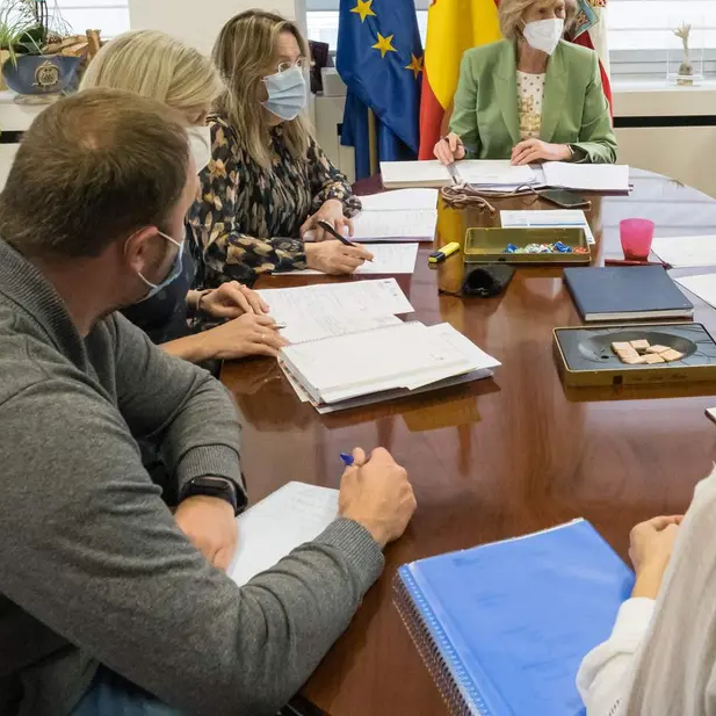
Question: Work out which of the desk organizer at (610, 371) and the blue spiral notebook cover is closer to the camera.
Answer: The blue spiral notebook cover is closer to the camera.

Question: Camera-to-white paper document at (375, 362) range? I need it in feet.
Answer: Roughly 7.5 ft.

Question: does point (250, 345) sit closer to the lens than point (21, 302) does
Yes or no?
Answer: no

Question: I'd like the distance from the camera to point (580, 370). I need it in feet.
Answer: 7.3 ft from the camera.

Question: So how far away from us is point (463, 573) in this picture? I need it in feet.
Answer: Estimated at 5.5 ft.

Question: Measure how far the blue spiral notebook cover at (515, 620) and the desk organizer at (610, 371) are from each other. I need it in feet.
Answer: I get 2.2 ft.

